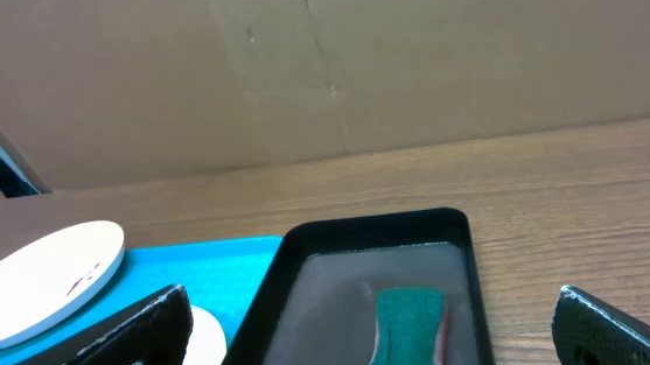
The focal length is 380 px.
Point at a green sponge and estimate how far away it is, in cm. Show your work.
Location: (411, 307)
Endpoints: (377, 331), (444, 335)
Size in the image = sqrt((444 - 377)^2 + (335 - 331)^2) = 67 px
Real size: about 4.7 cm
Distance = focal length * real size / size in the image = 380 * 4.7 / 67 = 26.7 cm
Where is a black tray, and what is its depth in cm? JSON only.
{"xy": [348, 257], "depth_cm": 40.3}
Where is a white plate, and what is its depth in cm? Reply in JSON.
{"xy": [61, 268], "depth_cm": 47.4}
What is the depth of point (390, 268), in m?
0.37
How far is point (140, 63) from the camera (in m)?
0.64
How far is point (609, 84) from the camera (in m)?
0.54
